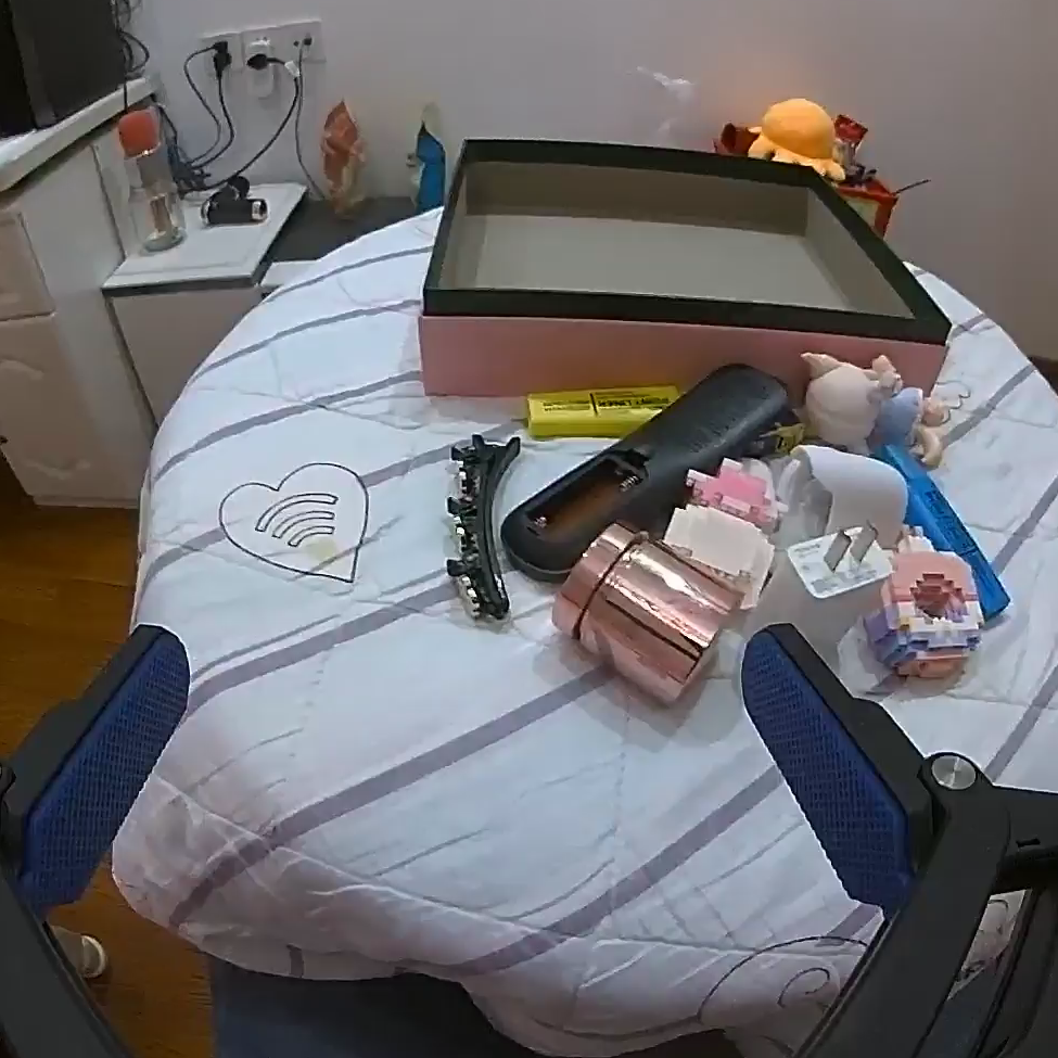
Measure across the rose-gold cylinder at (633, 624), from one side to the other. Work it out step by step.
Physical size ≈ 4.2 cm
Opposite edges: (609, 663), (676, 556)
Apparent size = √((676 − 609)² + (663 − 556)²) = 126 px
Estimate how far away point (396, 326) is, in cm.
38.5
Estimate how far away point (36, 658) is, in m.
0.993
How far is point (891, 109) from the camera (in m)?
1.082
